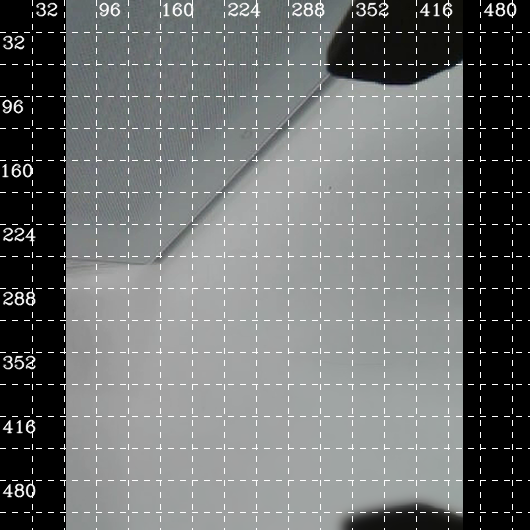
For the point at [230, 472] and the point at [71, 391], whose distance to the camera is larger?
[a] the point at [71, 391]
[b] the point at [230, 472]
[a]

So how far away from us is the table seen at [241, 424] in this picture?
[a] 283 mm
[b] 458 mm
[b]

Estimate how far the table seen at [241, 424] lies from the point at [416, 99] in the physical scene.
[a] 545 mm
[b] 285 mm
[b]

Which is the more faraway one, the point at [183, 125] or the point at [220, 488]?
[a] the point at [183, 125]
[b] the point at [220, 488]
[b]

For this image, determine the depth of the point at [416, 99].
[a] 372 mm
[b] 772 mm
[a]

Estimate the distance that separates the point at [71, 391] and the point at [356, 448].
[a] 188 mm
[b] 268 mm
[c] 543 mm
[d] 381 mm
[d]

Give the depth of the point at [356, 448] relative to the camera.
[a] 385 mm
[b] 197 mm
[a]

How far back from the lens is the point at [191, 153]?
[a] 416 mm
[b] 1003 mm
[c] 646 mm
[a]

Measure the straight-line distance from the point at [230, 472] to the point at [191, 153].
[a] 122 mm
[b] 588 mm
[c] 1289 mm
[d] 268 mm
[d]

